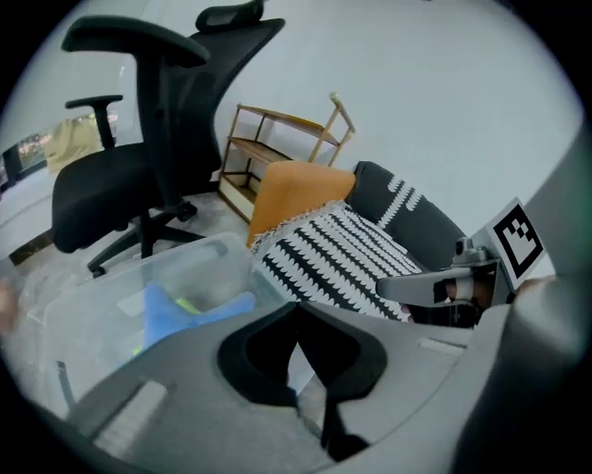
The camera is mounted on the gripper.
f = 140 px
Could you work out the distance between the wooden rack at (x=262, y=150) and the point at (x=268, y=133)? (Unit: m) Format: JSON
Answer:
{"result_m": 0.288}
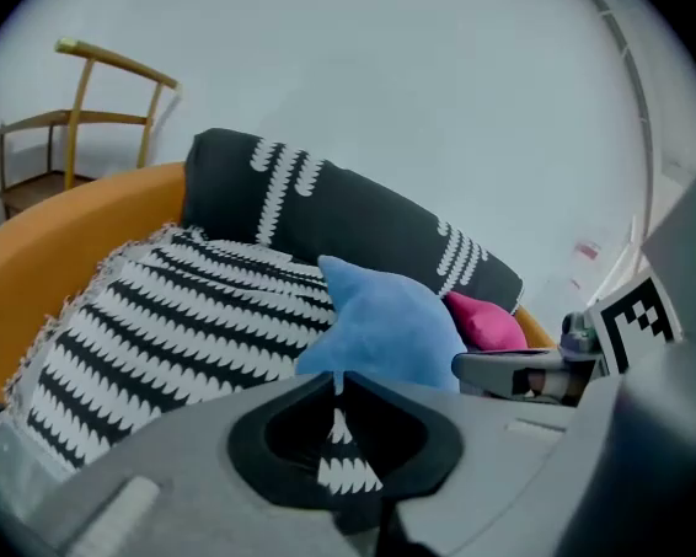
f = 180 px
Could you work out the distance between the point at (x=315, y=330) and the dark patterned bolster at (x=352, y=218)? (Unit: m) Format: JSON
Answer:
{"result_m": 0.315}
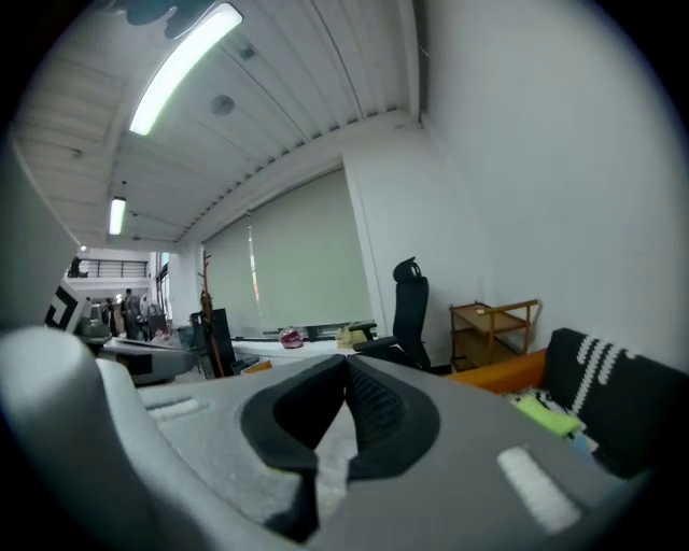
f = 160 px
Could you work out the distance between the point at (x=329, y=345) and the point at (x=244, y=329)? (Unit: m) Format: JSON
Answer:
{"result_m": 1.723}
